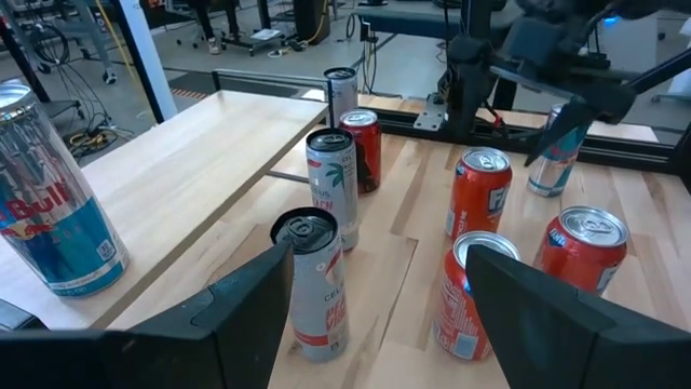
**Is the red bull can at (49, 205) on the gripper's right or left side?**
left

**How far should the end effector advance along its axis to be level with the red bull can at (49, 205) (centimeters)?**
9.3 cm

